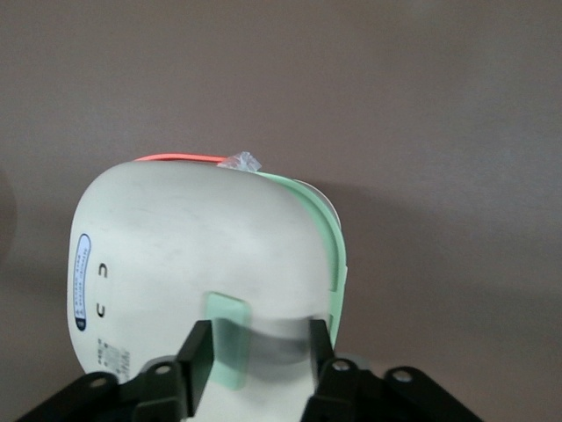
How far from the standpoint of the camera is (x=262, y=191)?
0.161m

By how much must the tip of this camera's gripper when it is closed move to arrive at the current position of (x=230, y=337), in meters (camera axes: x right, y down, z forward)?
(-0.015, 0.003, -0.003)

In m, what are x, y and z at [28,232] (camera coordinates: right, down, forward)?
(-0.344, 0.028, 0.449)

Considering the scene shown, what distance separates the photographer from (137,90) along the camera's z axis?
40.5cm

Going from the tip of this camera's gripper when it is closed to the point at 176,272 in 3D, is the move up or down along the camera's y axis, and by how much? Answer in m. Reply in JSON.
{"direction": "up", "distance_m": 0.024}

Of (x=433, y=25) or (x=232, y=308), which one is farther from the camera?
(x=433, y=25)

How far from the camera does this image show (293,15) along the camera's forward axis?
36.6cm

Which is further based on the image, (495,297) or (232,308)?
(495,297)

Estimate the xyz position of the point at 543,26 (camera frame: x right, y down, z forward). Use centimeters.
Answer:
(25.1, -18.0, 32.7)

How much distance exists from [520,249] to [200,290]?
1.118 ft

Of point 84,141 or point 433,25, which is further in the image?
point 84,141

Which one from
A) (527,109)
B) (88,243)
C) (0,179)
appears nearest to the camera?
(88,243)

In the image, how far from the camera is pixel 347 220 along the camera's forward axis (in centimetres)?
37.5

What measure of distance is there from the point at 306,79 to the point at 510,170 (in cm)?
23.3

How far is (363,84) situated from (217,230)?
27.6 cm

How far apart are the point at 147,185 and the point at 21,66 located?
413 millimetres

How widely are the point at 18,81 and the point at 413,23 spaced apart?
486mm

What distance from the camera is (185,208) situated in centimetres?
15.9

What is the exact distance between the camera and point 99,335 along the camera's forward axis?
7.14 inches

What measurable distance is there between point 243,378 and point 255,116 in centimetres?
29.5

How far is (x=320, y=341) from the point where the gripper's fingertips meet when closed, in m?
0.037

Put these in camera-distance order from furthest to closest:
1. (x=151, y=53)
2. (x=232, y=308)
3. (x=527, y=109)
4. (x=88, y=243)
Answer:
(x=151, y=53) → (x=527, y=109) → (x=88, y=243) → (x=232, y=308)

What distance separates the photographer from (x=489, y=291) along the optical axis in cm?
35.5

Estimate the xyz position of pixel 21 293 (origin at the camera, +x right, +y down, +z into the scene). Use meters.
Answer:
(-0.361, 0.112, 0.459)

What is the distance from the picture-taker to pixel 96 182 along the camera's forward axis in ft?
0.608

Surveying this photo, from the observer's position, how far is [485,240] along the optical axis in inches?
13.84

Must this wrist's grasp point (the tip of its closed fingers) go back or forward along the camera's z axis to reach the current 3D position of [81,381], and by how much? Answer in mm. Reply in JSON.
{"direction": "back", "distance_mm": 56}
